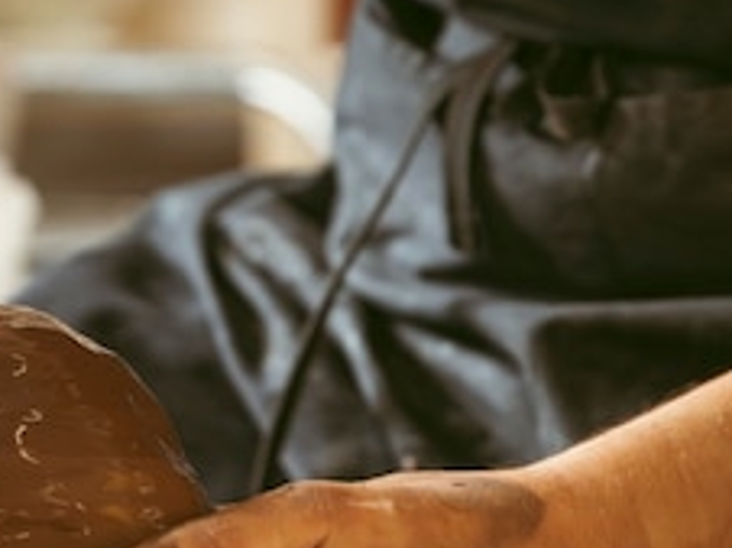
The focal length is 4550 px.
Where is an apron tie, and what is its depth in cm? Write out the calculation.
Location: (461, 202)
Endpoints: (251, 491), (503, 40)
Span in the image = √((503 - 251)² + (491 - 40)²) = 517 px
True span ≈ 18.5 cm
Depth = focal length · true span / span in the image = 4550 · 18.5 / 517 = 162.8 cm
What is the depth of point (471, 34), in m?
1.664
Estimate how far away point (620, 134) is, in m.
1.575
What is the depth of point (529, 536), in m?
1.280
